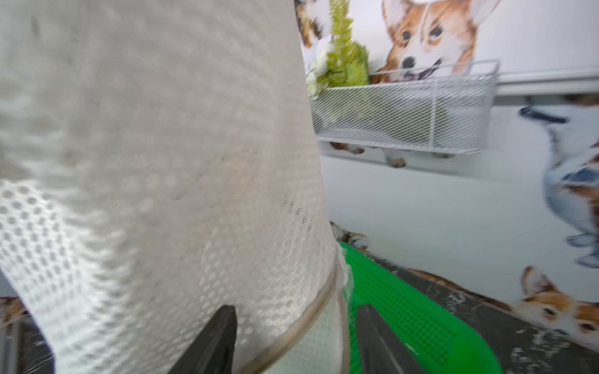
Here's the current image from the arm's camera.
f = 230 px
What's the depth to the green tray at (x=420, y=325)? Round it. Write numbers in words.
Forty-one centimetres

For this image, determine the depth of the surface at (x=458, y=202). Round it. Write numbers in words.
Fifty-one centimetres

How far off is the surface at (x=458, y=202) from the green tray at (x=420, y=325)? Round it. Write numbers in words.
Twenty-six centimetres

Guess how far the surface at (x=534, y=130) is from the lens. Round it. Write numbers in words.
Forty centimetres

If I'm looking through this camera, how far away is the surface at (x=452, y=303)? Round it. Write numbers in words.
Fifty-one centimetres

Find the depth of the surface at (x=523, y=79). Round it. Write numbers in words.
Thirty-six centimetres

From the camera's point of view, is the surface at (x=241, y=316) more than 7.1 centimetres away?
Yes

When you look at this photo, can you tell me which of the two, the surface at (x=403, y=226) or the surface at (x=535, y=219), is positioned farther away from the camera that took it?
The surface at (x=403, y=226)

